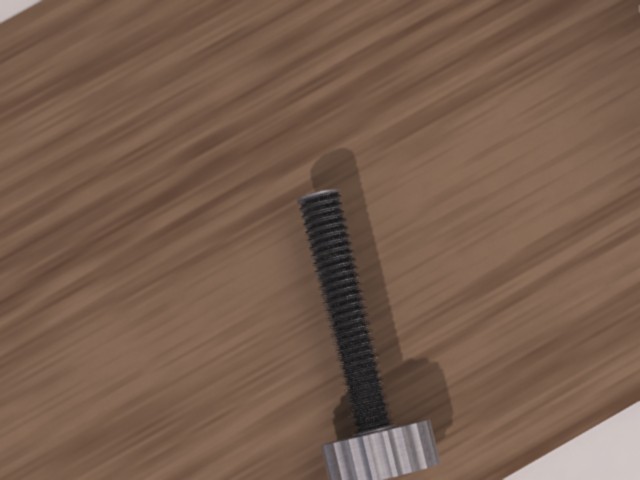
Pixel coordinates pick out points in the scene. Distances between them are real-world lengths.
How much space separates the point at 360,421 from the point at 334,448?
0.052 feet

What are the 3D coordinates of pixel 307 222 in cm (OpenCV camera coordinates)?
(-0.4, -0.6, 58.2)

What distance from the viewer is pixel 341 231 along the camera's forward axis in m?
0.582

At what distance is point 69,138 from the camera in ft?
1.995

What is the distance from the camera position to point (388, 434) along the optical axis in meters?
0.561

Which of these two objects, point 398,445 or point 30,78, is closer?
point 398,445

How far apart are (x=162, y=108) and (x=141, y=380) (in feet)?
0.319

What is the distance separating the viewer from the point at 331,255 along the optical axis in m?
0.578

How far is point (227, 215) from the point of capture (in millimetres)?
606

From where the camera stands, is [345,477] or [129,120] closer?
[345,477]

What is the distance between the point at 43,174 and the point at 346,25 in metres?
0.121

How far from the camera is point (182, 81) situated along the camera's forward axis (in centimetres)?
61.0

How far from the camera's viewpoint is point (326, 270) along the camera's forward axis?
0.580m

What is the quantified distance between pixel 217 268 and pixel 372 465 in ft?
0.310

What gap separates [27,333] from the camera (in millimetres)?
601

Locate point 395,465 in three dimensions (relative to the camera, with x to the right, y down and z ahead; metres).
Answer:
(0.025, 0.074, 0.560)

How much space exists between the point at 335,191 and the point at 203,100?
0.209 feet

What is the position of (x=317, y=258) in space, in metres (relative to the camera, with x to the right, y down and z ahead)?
(-0.001, 0.006, 0.583)

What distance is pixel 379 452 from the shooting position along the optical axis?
0.561 metres
